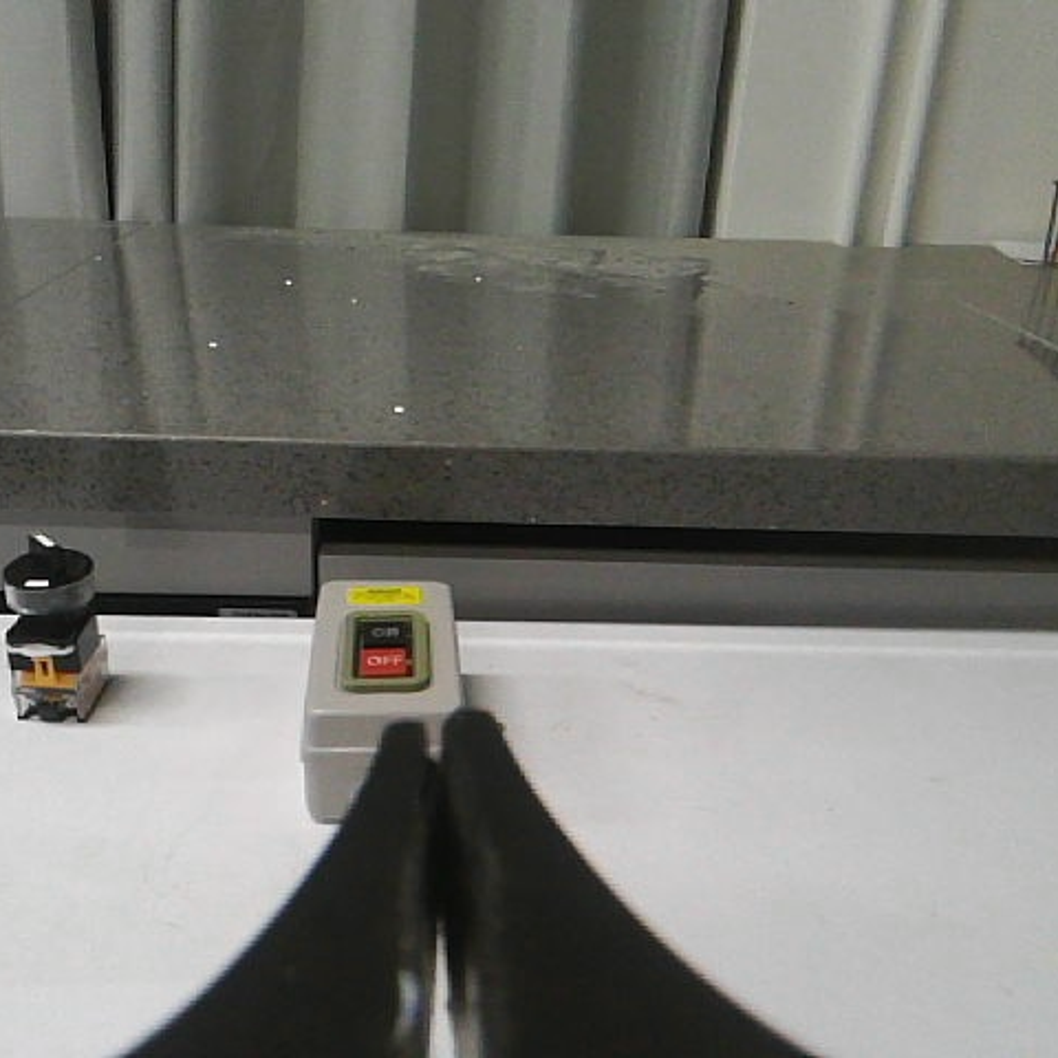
(1) If the black knob switch gets towed away from the middle of the image, which side goes last, left or right?
Solution: right
(2) To wedge a folded napkin into the gap between the red button at <384, 662> and the black knob switch, which side of the red button at <384, 662> should it go against, from the camera's view: left or right?
Solution: left
